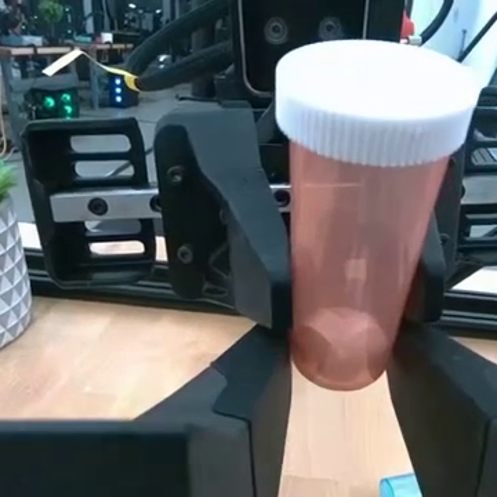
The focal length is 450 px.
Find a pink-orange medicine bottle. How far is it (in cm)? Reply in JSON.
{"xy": [376, 97], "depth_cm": 5.2}
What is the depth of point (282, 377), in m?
0.08
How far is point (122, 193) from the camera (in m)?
0.15
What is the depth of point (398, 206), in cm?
6.0
